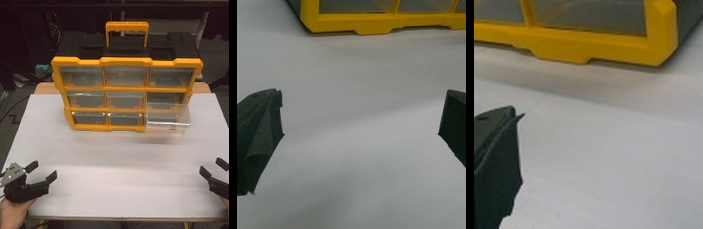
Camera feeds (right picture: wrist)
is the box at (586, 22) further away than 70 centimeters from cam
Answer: no
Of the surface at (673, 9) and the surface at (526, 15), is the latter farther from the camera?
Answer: yes
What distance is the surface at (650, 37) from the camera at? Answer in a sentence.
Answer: That's 26 centimeters.
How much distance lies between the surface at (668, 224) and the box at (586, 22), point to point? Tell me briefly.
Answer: Approximately 18 centimeters.
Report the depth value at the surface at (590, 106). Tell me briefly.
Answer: Maybe 26 centimeters.
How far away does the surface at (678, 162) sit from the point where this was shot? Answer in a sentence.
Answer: It's 20 centimeters away.
